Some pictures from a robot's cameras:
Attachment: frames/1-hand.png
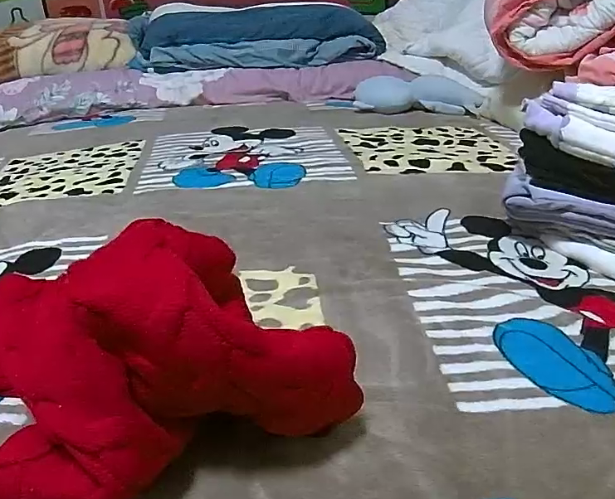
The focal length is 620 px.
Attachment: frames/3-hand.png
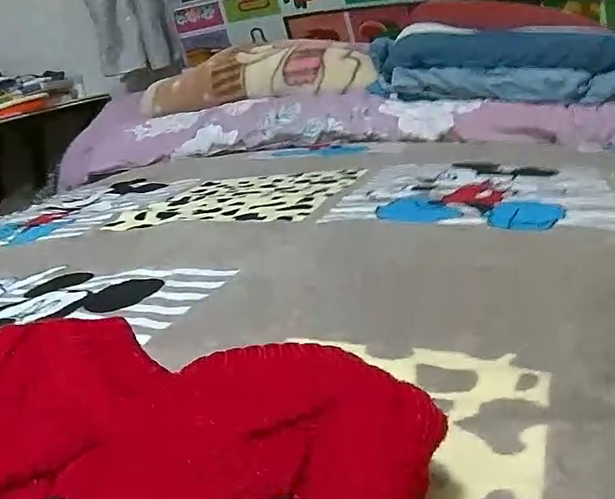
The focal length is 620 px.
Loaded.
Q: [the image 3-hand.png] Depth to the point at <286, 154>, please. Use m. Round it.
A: Approximately 1.16 meters
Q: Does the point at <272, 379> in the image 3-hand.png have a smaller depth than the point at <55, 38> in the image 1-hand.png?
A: Yes
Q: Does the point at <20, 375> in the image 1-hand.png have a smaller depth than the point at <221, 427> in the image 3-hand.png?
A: No
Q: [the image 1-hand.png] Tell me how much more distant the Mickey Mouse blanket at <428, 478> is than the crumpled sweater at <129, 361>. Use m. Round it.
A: Approximately 0.05 meters
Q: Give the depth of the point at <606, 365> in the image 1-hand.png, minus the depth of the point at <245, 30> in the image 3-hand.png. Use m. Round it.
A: -1.27 meters
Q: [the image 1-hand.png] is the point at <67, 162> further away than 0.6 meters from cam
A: Yes
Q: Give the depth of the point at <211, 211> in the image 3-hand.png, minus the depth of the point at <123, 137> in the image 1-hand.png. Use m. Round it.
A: -0.41 meters
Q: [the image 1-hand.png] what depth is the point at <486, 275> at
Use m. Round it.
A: Approximately 0.58 meters
